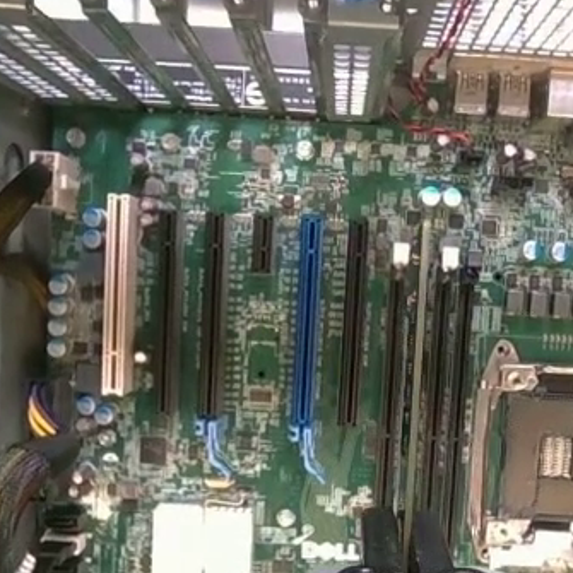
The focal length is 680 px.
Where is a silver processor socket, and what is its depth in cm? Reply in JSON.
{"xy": [549, 452], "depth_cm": 30.3}
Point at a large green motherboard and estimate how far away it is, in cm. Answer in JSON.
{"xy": [260, 370], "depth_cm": 29.9}
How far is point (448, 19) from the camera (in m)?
0.22
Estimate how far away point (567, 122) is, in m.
0.27
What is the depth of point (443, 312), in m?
0.29
